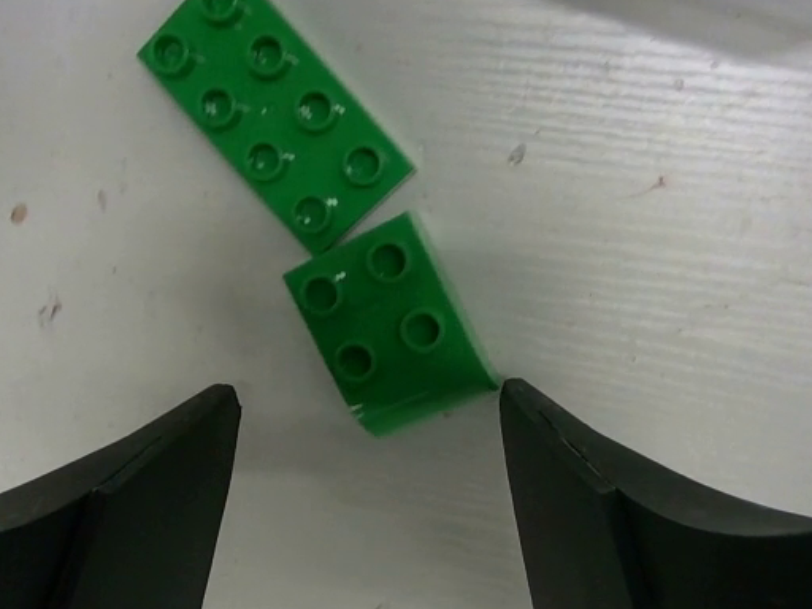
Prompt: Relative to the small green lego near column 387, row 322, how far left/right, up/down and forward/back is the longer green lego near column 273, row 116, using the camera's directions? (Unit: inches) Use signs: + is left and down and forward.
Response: (1.0, -1.9, 0.0)

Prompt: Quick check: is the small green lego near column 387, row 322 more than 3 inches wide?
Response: no

